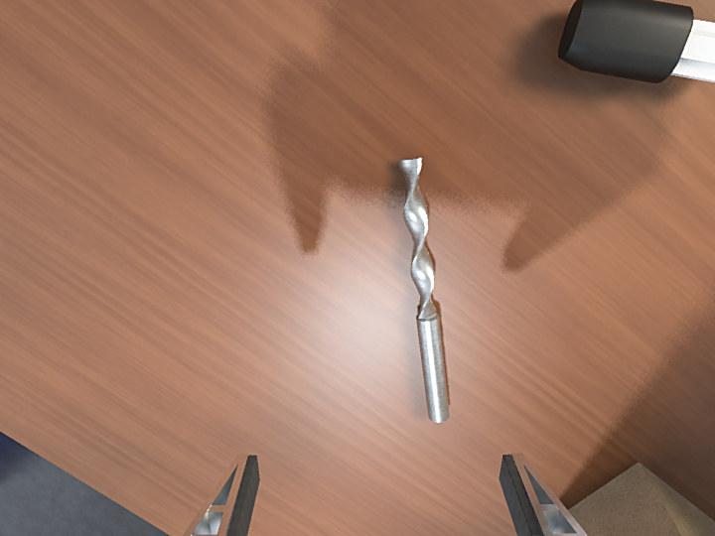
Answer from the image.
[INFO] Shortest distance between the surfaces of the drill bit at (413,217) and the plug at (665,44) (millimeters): 42
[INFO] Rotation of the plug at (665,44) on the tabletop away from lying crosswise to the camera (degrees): 9
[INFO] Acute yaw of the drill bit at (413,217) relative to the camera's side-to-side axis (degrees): 81
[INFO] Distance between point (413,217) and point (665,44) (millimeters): 72
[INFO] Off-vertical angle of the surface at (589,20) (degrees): 75
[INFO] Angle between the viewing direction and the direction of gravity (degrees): 23
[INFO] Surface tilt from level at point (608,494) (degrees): 90
